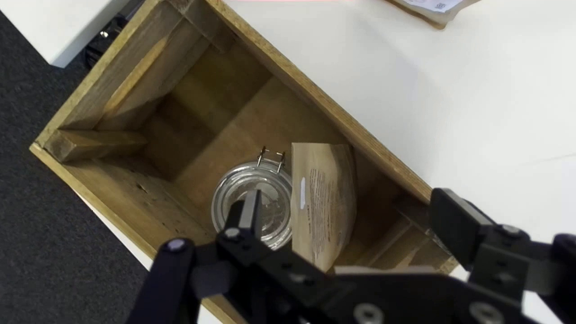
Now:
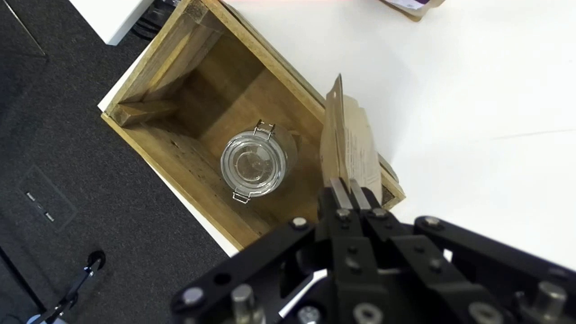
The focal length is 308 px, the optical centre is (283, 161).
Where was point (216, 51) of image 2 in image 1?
[197, 70]
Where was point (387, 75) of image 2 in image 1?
[411, 92]
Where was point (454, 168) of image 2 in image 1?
[500, 200]
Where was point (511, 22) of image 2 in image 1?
[544, 28]
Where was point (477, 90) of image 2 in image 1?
[516, 105]
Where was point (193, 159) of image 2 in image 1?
[168, 208]
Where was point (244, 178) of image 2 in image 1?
hidden
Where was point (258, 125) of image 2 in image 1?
[262, 154]
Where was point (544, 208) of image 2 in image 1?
out of view
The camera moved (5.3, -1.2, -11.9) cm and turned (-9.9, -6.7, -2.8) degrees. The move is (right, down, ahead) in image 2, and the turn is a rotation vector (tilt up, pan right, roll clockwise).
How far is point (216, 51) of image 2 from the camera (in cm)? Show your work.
Same point in image 1: (197, 70)
Lens distortion: small
Without the rotation = (197, 70) rotated by (9.9, 6.7, 2.8) degrees = (236, 8)
Parallax in y = 8 - 51 = -43 px
Pixels from centre = 8 - 161 = -153 px
Depth = (focal length * move down - pixels from centre * move ahead) / parallax = (308 * (-1.2) - (-153) * (-11.9)) / (-43) = (-369.6 - 1820.7) / (-43) = -2190.3 / (-43) = 50.9 cm
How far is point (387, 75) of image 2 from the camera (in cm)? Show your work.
Same point in image 1: (411, 92)
Lens distortion: small
Without the rotation = (411, 92) rotated by (9.9, 6.7, 2.8) degrees = (470, 35)
Parallax in x = 470 - 387 = 83 px
Pixels from centre = 470 - 283 = 187 px
Depth = (focal length * move right - pixels from centre * move ahead) / parallax = (308 * 5.3 - 187 * (-11.9)) / 83 = (1632.4 - (-2225.3)) / 83 = 3857.7 / 83 = 46.5 cm
